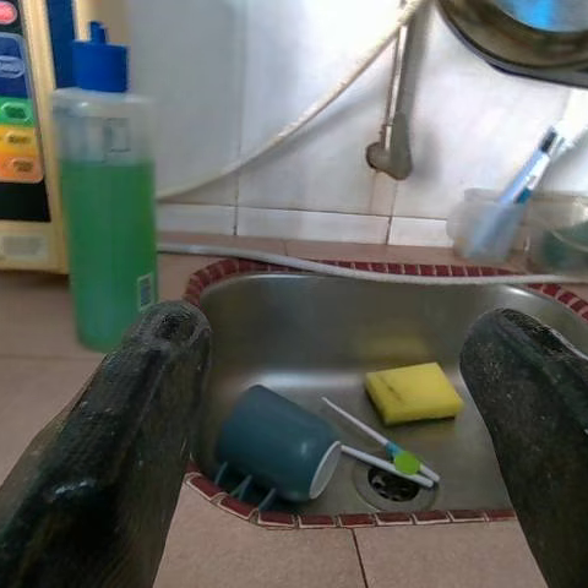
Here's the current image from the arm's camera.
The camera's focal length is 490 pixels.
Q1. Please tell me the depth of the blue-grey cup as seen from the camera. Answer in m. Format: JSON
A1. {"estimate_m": 0.431}

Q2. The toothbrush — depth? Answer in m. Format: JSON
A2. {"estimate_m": 0.496}

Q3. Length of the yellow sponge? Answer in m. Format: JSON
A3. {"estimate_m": 0.099}

